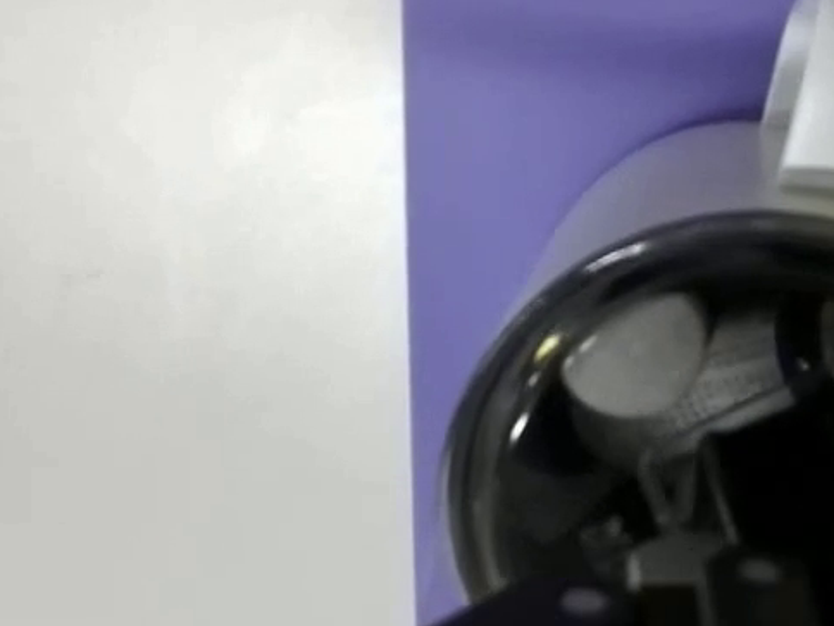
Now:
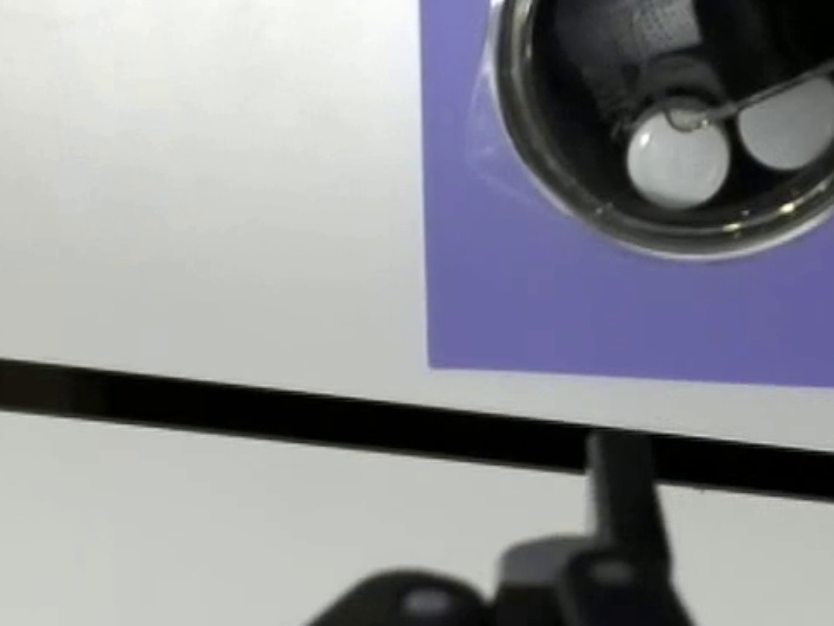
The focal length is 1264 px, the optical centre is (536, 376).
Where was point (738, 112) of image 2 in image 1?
hidden
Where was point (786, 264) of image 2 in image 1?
out of view
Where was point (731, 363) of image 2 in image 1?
out of view
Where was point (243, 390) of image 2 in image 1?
out of view
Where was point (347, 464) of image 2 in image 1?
out of view
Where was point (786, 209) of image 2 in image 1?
out of view
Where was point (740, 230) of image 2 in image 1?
out of view
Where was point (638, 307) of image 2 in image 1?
out of view
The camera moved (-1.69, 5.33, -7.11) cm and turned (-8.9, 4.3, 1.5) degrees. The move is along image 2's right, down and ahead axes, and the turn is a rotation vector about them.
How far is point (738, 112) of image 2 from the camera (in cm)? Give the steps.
Match in image 1: hidden, so can't triangulate
Depth: about 25.4 cm
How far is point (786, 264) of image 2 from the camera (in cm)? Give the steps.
Match in image 1: out of view, so can't triangulate
Depth: about 36.5 cm
